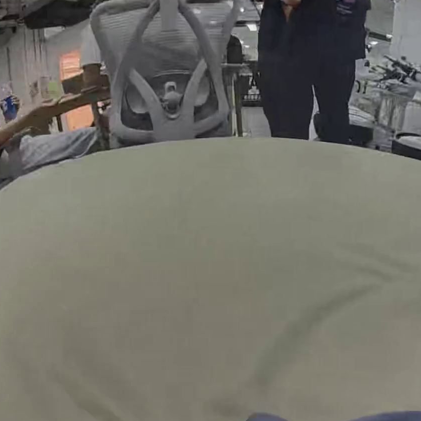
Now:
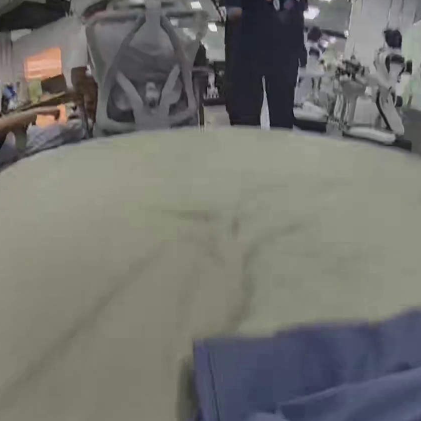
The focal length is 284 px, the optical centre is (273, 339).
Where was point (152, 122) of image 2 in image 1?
[173, 129]
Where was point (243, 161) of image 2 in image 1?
[274, 219]
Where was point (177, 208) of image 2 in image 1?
[118, 406]
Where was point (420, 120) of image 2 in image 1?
out of view
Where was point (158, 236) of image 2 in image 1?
out of view
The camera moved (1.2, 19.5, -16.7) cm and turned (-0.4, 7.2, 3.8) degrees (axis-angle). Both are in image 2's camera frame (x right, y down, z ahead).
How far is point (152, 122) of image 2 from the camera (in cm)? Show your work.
In image 1: (173, 129)
Lens distortion: too large to triangulate
Depth ≈ 88.4 cm
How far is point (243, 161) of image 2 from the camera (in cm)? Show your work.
In image 1: (274, 219)
Lens distortion: too large to triangulate
Depth ≈ 44.6 cm
